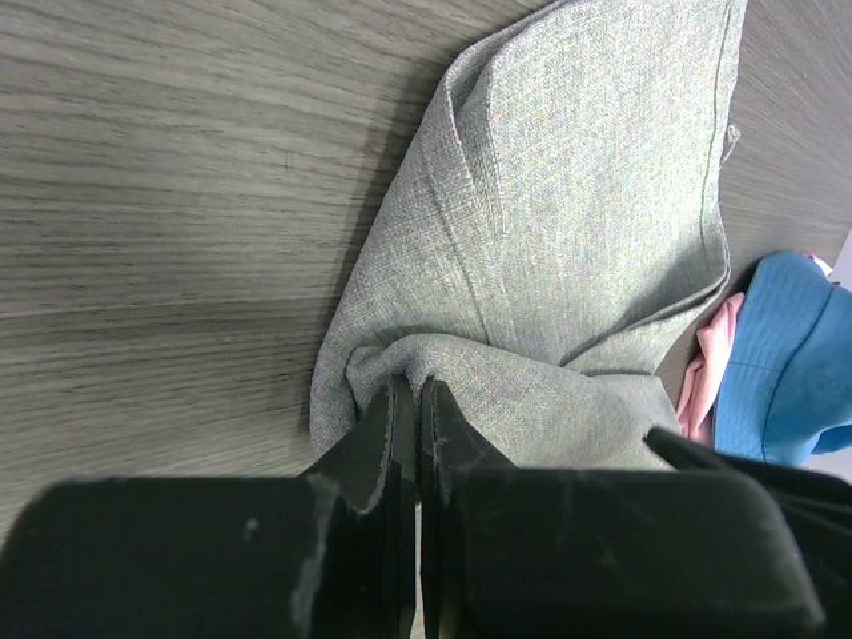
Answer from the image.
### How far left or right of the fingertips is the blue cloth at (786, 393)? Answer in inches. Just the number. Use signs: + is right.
10.7

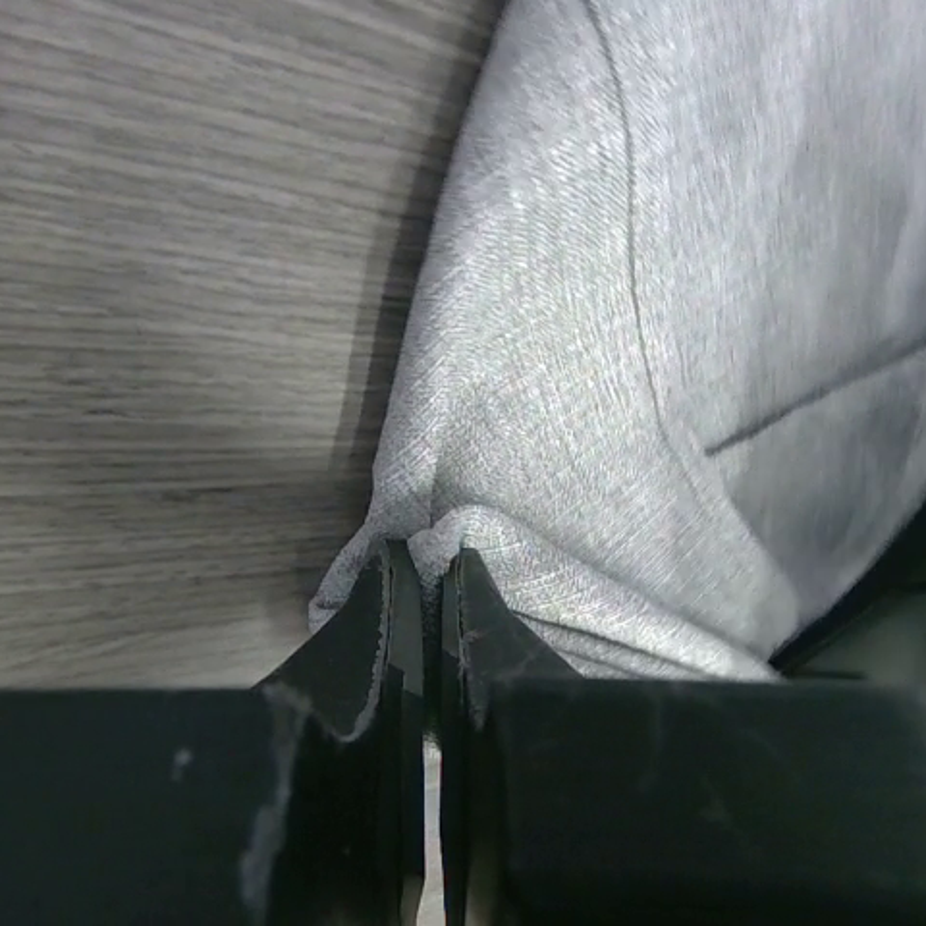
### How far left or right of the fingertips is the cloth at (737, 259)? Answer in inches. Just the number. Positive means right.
3.0

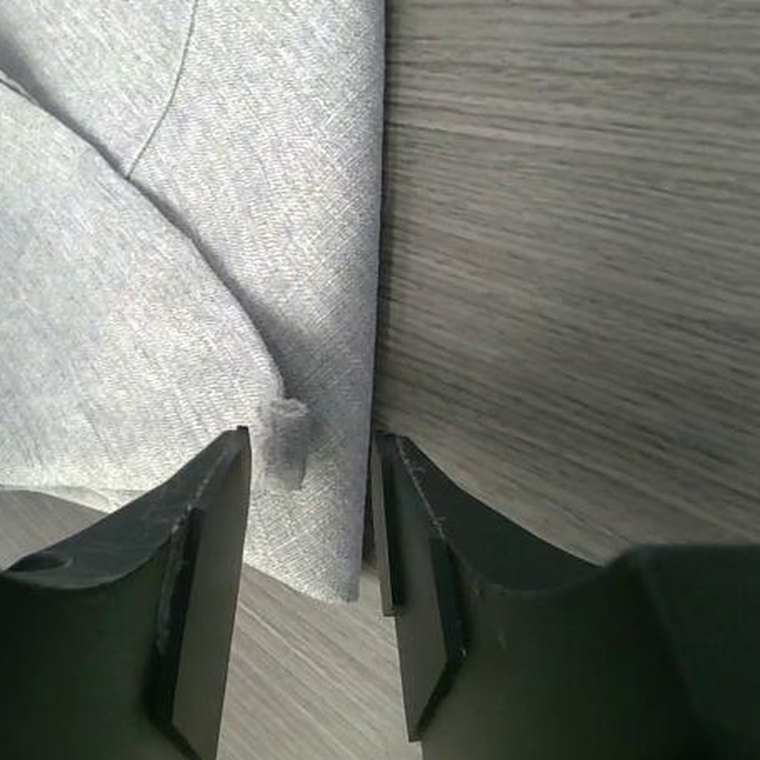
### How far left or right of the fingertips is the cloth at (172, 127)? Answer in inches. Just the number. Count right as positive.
-1.9

